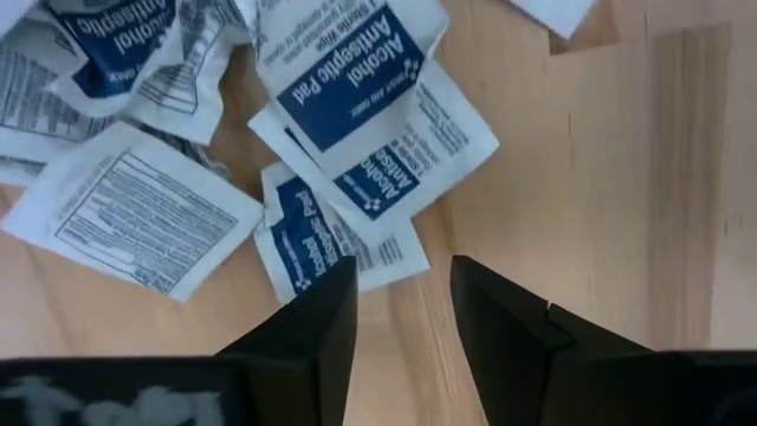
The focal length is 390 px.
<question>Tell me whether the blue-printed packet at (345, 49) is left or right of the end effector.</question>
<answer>left</answer>
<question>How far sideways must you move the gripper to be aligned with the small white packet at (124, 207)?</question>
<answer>left: 8.0 cm</answer>
